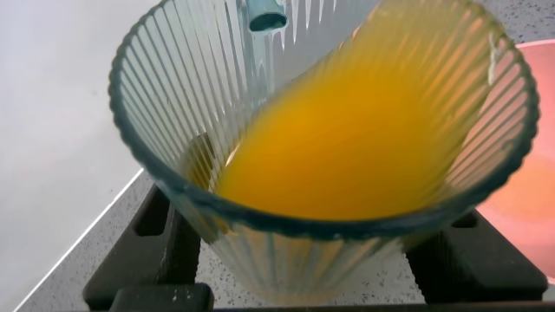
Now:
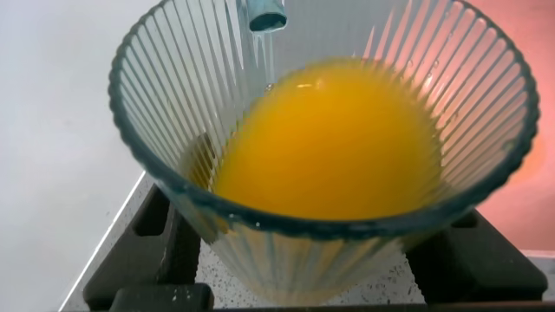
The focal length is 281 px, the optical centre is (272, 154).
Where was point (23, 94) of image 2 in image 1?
[58, 55]
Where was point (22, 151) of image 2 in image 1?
[43, 112]
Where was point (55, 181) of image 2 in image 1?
[66, 149]
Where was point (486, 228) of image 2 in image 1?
on the gripper
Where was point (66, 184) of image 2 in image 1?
[77, 153]
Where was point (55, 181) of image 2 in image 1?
[67, 149]
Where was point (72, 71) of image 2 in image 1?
[109, 41]
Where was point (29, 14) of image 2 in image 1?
out of view
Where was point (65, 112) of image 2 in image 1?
[93, 80]
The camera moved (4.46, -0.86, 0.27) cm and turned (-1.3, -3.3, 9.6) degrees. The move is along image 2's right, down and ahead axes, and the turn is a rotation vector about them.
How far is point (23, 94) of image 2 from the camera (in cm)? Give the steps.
In image 1: (58, 55)
Lens distortion: small
Without the rotation = (58, 55) rotated by (1.3, 3.3, -9.6) degrees = (68, 87)
Shift in x = 68 - 23 = 45 px
Pixels from centre = 68 - 272 = -204 px
Depth = (focal length × move right - pixels from centre × move ahead) / shift = (281 × 4.46 - (-204) × 0.27) / 45 = (1253.26 - (-55.08)) / 45 = 1308.34 / 45 = 29.1 cm
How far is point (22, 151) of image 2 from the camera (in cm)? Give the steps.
In image 1: (43, 112)
Lens distortion: small
Without the rotation = (43, 112) rotated by (1.3, 3.3, -9.6) degrees = (64, 143)
Shift in x = 64 - 22 = 42 px
Pixels from centre = 64 - 272 = -208 px
Depth = (focal length × move right - pixels from centre × move ahead) / shift = (281 × 4.46 - (-208) × 0.27) / 42 = (1253.26 - (-56.16)) / 42 = 1309.42 / 42 = 31.2 cm
